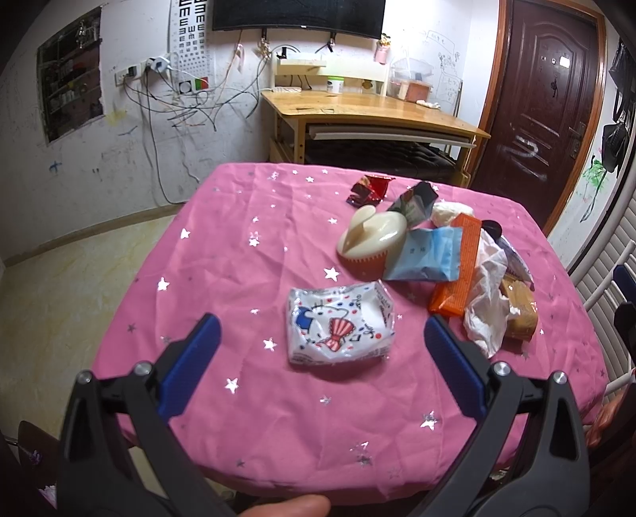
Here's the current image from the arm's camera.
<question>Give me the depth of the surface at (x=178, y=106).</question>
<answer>approx. 42 inches</answer>
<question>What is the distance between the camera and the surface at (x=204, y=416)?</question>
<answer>approx. 5 inches</answer>
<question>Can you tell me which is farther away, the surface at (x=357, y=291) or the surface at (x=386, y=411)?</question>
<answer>the surface at (x=357, y=291)</answer>
